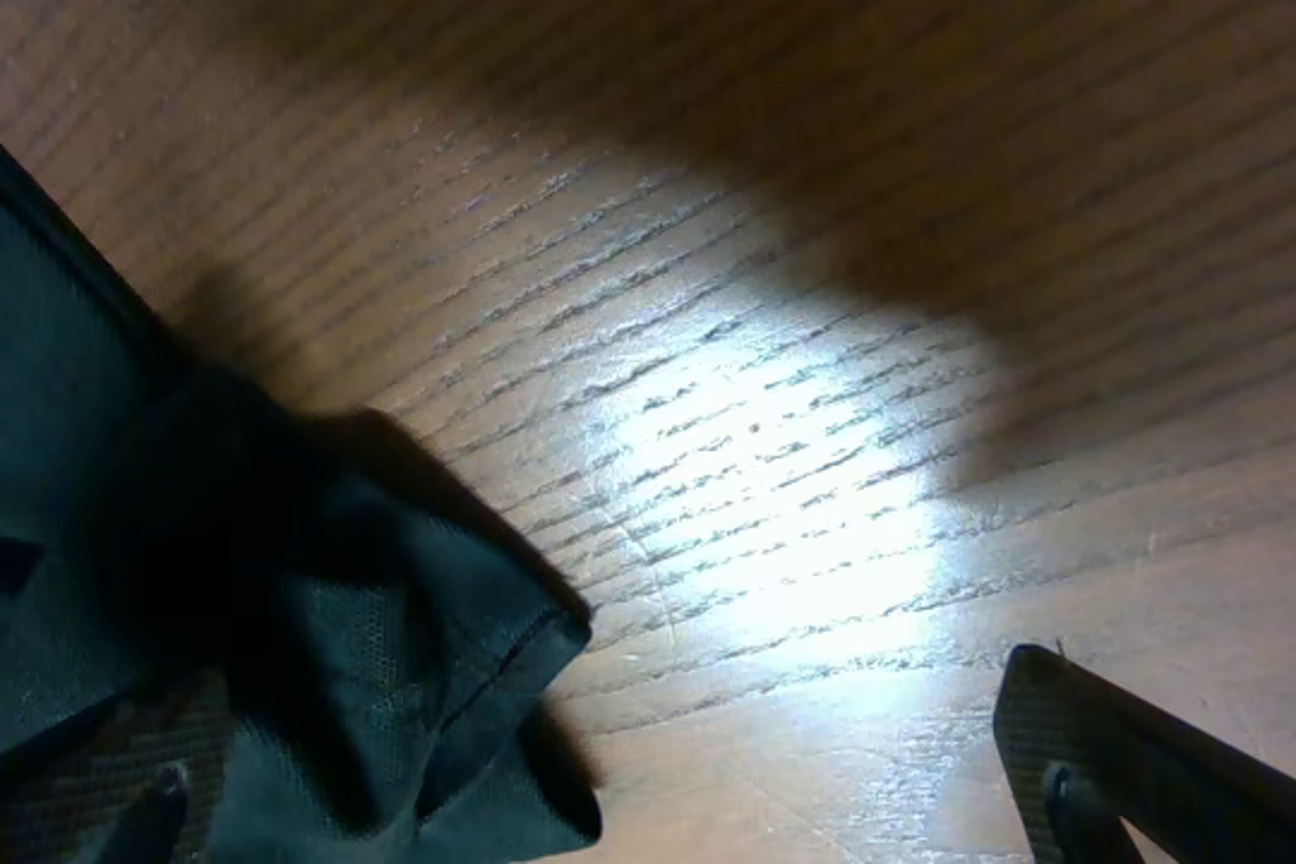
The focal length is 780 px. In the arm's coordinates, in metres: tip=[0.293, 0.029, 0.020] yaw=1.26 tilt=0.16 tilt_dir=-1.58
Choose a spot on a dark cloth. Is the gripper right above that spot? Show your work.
Dark cloth: at (111, 531)
Spot straight below the gripper: (640, 547)
Gap right in the image ≈ -0.076 m
Gap up in the image ≈ 0.009 m
Image right, in the arm's axes = (cos(yaw), sin(yaw)) = (cos(1.26), sin(1.26)) = (0.306, 0.952)
Image up, in the arm's axes = (-sin(yaw), cos(yaw)) = (-0.952, 0.306)
Move = gap right × image right + gap up × image up = -0.076 × (0.306, 0.952) + 0.009 × (-0.952, 0.306) = (-0.032, -0.070) m
New position = tip + move = (0.293, 0.029) + (-0.032, -0.070) = (0.261, -0.041) m
Length of the move = √((-0.032)² + (-0.070)²) = 0.077 m
Lined up (within 0.02 m)? 0.077 ≥ 0.02, so no
